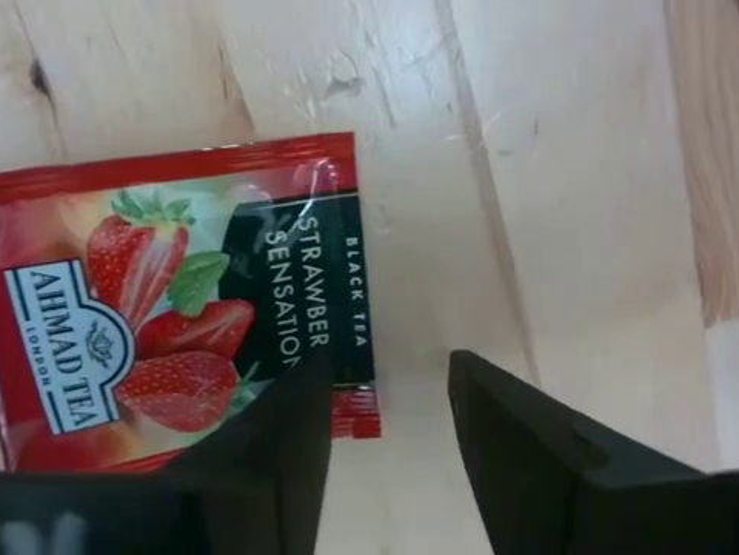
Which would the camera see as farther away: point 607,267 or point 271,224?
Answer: point 607,267
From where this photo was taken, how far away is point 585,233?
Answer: approximately 0.104 meters
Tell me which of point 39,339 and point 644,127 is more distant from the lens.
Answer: point 644,127
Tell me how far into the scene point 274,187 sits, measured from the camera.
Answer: approximately 0.084 meters
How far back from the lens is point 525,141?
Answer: approximately 0.096 meters
